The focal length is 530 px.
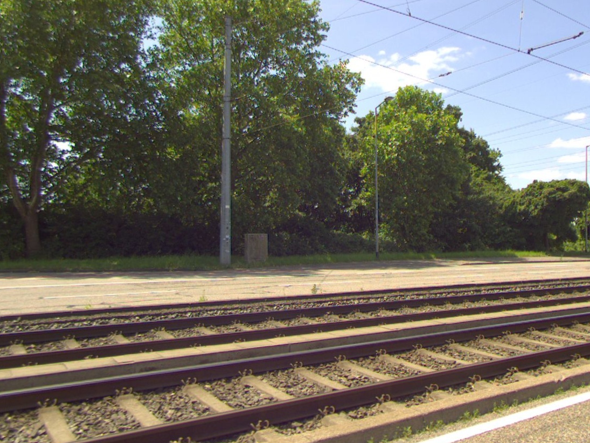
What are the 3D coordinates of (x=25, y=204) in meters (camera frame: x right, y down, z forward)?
(-14.25, -0.84, 28.54)

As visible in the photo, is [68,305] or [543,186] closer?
[68,305]

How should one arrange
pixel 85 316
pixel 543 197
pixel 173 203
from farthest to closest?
pixel 543 197
pixel 173 203
pixel 85 316

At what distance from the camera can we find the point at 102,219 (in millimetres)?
31788

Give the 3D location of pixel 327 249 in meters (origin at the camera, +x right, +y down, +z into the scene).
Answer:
(2.04, 1.63, 32.58)

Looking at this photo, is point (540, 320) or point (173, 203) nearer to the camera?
point (540, 320)

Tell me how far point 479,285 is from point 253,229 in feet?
57.1

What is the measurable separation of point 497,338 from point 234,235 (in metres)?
25.0

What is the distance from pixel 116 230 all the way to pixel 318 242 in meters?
12.0

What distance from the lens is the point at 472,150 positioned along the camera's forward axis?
40.7m

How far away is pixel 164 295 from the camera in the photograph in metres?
12.3

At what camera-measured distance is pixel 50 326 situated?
838cm

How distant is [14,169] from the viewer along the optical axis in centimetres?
2933

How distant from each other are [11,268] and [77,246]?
6005 millimetres

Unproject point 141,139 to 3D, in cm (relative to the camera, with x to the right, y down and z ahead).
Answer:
(-875, -450, 3072)

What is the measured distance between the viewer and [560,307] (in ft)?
34.5

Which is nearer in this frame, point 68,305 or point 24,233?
point 68,305

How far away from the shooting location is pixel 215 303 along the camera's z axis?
33.0ft

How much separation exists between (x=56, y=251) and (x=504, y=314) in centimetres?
2570

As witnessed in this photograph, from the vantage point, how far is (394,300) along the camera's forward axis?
447 inches

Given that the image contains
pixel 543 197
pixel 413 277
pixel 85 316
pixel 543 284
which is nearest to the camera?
pixel 85 316

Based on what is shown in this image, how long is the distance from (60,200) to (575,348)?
31567 millimetres

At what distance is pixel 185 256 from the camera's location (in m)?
25.0
